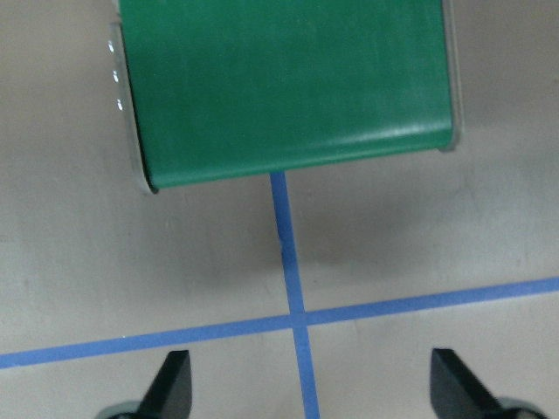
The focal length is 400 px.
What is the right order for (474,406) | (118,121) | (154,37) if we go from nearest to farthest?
(474,406)
(154,37)
(118,121)

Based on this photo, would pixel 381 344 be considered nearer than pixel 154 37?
No

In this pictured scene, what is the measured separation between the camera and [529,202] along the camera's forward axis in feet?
0.89

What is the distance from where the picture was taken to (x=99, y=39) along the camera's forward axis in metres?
0.26

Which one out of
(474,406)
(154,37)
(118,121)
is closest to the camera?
(474,406)

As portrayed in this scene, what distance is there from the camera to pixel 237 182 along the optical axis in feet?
0.87

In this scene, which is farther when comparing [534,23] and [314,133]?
[534,23]

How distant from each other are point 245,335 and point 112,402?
10.3 cm

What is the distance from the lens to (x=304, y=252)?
0.27 meters

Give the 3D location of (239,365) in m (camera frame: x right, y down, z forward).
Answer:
(-0.030, 0.107, 0.276)

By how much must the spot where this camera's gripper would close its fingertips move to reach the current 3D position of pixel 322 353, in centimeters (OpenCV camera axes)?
(1.5, 4.1, 11.6)

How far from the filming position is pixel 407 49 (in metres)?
0.19

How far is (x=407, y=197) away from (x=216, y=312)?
150 mm

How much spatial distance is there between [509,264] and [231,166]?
205 millimetres

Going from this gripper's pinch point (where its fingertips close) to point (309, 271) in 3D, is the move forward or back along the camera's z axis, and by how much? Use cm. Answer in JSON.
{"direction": "forward", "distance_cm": 11.2}

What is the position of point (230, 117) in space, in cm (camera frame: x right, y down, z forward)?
(-2.5, -4.3, 19.2)

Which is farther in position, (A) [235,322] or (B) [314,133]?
(A) [235,322]

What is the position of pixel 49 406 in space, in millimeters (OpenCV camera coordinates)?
(-160, 135, 275)

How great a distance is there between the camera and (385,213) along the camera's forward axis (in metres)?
0.27

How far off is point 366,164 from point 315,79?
0.09m

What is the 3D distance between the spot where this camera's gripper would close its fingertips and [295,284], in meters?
0.11

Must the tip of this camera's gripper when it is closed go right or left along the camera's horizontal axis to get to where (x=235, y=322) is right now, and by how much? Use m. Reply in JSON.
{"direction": "left", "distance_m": 0.044}

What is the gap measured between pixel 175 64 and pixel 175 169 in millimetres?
49

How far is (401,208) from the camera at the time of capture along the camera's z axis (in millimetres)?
270

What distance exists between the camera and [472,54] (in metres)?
0.27

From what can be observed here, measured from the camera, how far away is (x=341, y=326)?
0.903 feet

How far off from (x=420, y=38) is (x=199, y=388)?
0.828ft
